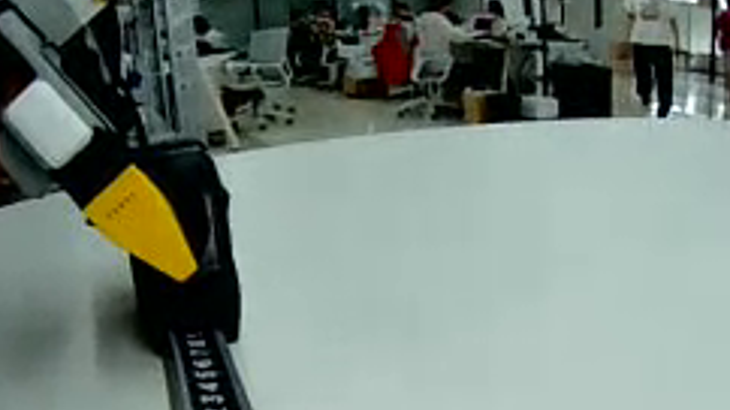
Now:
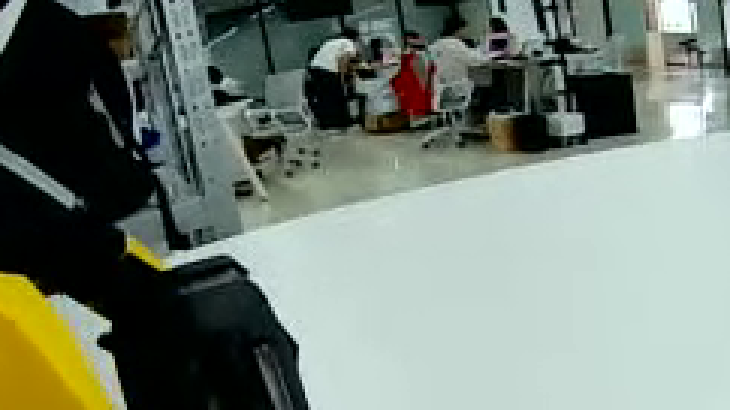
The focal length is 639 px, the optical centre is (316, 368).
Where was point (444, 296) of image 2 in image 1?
[350, 206]
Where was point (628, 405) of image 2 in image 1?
[455, 270]
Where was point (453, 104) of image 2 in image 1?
[432, 76]
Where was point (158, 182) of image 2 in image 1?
[139, 120]
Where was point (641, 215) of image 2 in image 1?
[531, 168]
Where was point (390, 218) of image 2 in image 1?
[328, 156]
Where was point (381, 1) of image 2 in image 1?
out of view
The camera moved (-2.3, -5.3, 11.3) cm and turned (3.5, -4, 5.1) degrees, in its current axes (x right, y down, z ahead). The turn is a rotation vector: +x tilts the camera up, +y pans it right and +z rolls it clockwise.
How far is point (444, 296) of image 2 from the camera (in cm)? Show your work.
Match in image 1: (350, 206)
Lens distortion: small
With the camera's turn undone = (350, 206) rotated by (-3.5, 4, -5.1) degrees = (381, 242)
Disparity in x = 381 - 444 = -63 px
Pixels from centre = 381 - 316 = 65 px
Depth = (focal length · move right - pixels from centre · move ahead) / disparity = (639 · (-2.3) - 65 · 11.3) / (-63) = (-1469.7 - 734.5) / (-63) = -2204.2 / (-63) = 35.0 cm
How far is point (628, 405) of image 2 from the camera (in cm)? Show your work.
Match in image 1: (455, 270)
Lens distortion: too large to triangulate
Depth ≈ 21.8 cm
